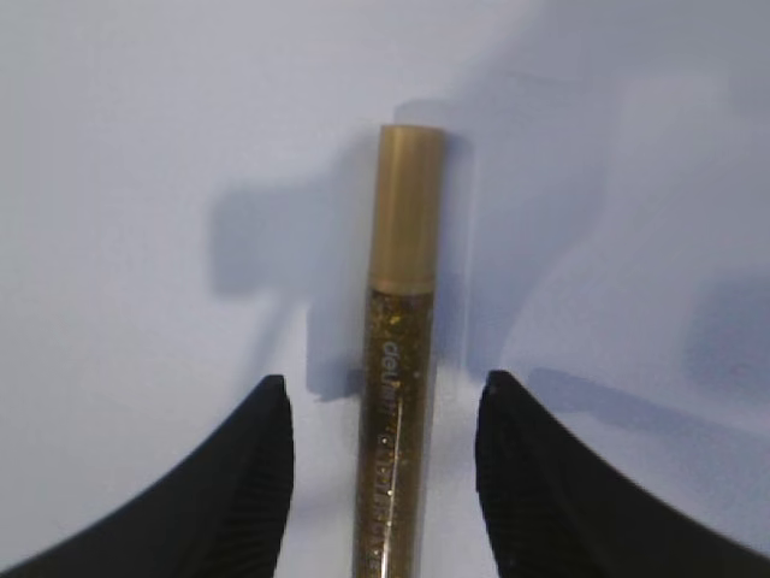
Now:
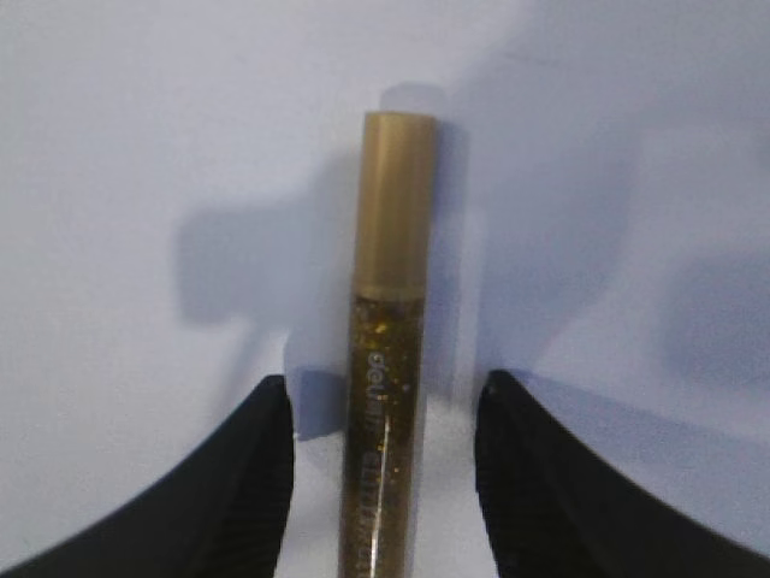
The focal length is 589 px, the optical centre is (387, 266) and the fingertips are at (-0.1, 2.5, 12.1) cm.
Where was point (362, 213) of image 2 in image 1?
[378, 215]
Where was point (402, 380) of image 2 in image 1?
[413, 367]
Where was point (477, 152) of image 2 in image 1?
[480, 161]
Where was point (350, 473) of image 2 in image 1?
[365, 455]
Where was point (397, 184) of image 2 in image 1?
[409, 190]
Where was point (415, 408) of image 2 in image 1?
[425, 394]
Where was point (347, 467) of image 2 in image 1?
[362, 449]
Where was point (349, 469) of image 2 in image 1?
[364, 451]
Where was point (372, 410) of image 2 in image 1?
[386, 394]
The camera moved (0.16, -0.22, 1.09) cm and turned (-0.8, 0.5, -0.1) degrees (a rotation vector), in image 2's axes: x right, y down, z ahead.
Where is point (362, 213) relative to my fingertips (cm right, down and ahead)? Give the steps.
Same point in image 1: (378, 215)
Lens distortion: small
Corrected for the turn = (378, 215) rotated by (0.8, -0.5, 0.1) degrees = (373, 207)
Parallax in x = 373 − 362 = 11 px
Pixels from centre = 373 − 387 = -14 px
Depth = (focal length × move right − pixels from centre × move ahead) / parallax = (589 × 0.16 − (-14) × 1.09) / 11 = (94.24 − (-15.26)) / 11 = 109.5 / 11 = 10.0 cm
Right of the camera = (x − centre x) × depth / focal length = (362 − 387) × 10.0 / 589 = -0.4 cm
Down from the camera = (y − centre y) × depth / focal length = (213 − 266) × 10.0 / 589 = -0.9 cm
Offset = (right, down, depth) − fingertips = (-0.4, -0.9, 10.0) − (-0.1, 2.5, 12.1) = (-0.3, -3.4, -2.1) cm
If I closed now, would that point be between the fingertips? no
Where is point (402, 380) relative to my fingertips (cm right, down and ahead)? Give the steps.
Same point in image 1: (413, 367)
Lens distortion: small
Corrected for the turn = (413, 367) rotated by (0.8, -0.5, 0.1) degrees = (408, 359)
Parallax in y = 359 − 380 = -21 px
Pixels from centre = 359 − 266 = 93 px
Depth = (focal length × move down − pixels from centre × move ahead) / parallax = (589 × (-0.22) − 93 × 1.09) / (-21) = (-129.58 − 101.37) / (-21) = -230.95 / (-21) = 11.0 cm
Right of the camera = (x − centre x) × depth / focal length = (402 − 387) × 11.0 / 589 = 0.3 cm
Down from the camera = (y − centre y) × depth / focal length = (380 − 266) × 11.0 / 589 = 2.1 cm
Offset = (right, down, depth) − fingertips = (0.3, 2.1, 11.0) − (-0.1, 2.5, 12.1) = (0.4, -0.4, -1.1) cm
If I closed now, would that point be between the fingertips? yes
